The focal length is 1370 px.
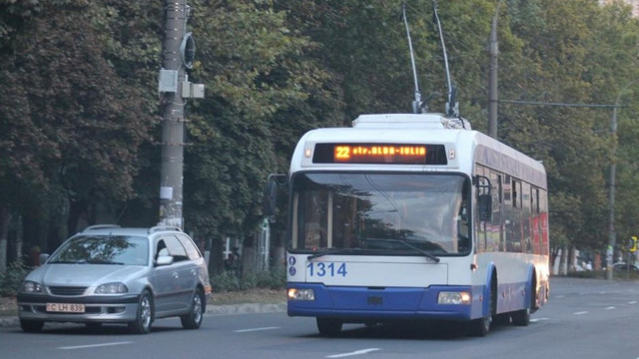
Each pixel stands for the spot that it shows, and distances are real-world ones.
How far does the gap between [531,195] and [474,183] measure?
21.1 feet

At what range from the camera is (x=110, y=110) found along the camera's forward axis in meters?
27.1

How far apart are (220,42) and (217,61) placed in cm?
105

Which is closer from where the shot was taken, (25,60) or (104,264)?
(104,264)

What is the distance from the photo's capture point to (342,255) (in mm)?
18328

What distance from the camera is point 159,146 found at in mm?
32781

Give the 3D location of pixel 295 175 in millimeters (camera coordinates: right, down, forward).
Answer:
(-333, -61, 18703)

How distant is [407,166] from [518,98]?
116 feet

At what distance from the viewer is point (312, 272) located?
18.5 metres

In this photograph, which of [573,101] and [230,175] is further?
[573,101]

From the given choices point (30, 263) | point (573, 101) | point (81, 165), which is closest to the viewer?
point (81, 165)

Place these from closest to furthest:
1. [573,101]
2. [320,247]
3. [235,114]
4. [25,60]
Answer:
1. [320,247]
2. [25,60]
3. [235,114]
4. [573,101]

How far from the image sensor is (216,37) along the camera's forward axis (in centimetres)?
2962

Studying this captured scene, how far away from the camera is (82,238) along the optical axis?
20531 mm

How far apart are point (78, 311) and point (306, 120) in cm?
1964

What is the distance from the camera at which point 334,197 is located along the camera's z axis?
18469 mm

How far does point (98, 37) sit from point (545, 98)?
103ft

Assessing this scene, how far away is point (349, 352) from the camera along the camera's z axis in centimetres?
1650

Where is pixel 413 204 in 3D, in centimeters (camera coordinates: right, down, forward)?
(125, 34, 1822)

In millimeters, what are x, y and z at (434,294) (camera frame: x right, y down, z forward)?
(1520, 1520, 18125)

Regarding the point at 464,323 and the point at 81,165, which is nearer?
the point at 464,323

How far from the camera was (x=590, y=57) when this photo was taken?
219 feet

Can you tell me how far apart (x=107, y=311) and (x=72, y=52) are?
811cm
